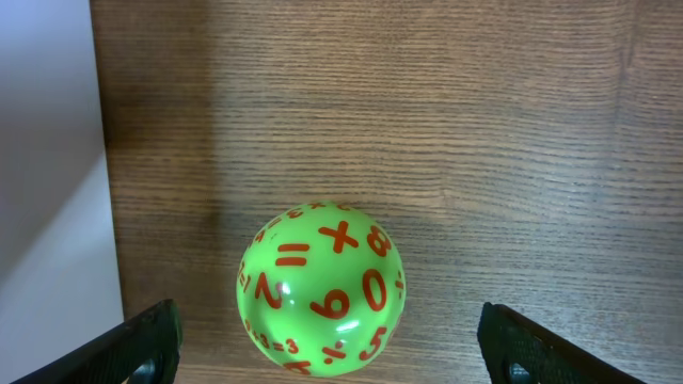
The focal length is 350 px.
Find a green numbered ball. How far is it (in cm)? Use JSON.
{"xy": [321, 276], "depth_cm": 10.4}
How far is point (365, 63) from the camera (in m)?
0.16
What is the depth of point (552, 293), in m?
0.17
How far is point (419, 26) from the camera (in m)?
0.16
